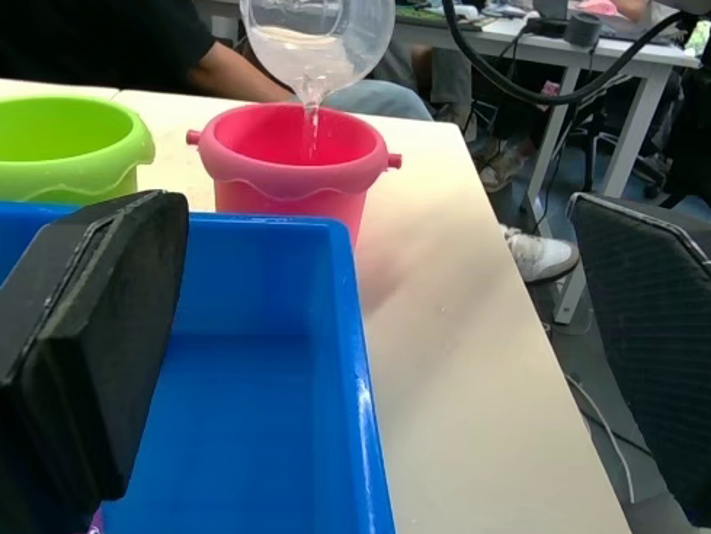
Looking at this photo, is the point at (117,419) or the pink bucket seen at (292,170) farther from where the picture was taken? -> My answer is the pink bucket seen at (292,170).
what is distance of the cup seen at (317,12) to the camera
Round it. -> The cup seen at (317,12) sits about 34 cm away.
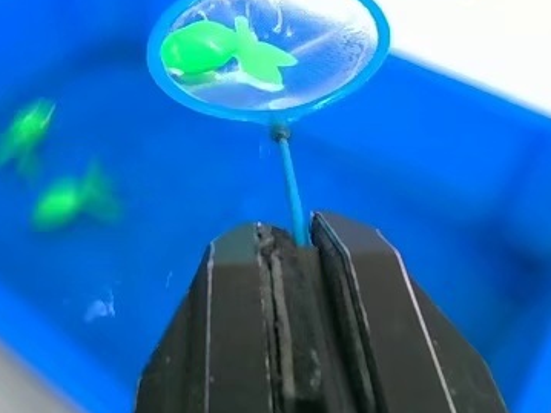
Looking at this photo, is the point at (108,214) or the point at (448,330) farther from where the picture was taken? -> My answer is the point at (108,214).
what is distance of the point at (249,85) to the camera
Round it. -> The point at (249,85) sits about 18 cm away.
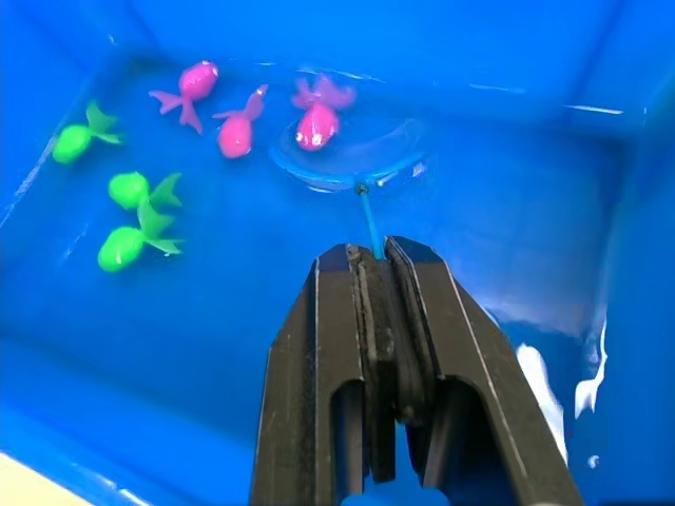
Looking at this photo, is the pink fish seen at (316,125) or the point at (104,146) farther from where the picture was taken? -> My answer is the point at (104,146).
what is distance of the point at (301,212) to the camera
Round it. -> The point at (301,212) sits about 18 cm away.
